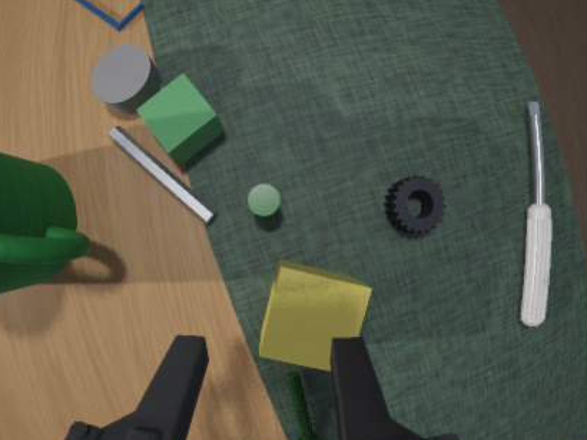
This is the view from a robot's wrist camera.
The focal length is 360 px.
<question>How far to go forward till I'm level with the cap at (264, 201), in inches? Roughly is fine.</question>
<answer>3 inches ahead.</answer>
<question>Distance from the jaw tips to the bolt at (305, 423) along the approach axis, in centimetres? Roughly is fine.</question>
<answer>Around 6 centimetres forward.</answer>
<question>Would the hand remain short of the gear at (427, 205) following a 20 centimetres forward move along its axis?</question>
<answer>no</answer>
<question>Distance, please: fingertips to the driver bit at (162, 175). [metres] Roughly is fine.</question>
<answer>About 0.12 metres.</answer>
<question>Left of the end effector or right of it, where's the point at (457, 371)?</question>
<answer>Right.</answer>
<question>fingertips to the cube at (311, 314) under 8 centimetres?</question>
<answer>yes</answer>
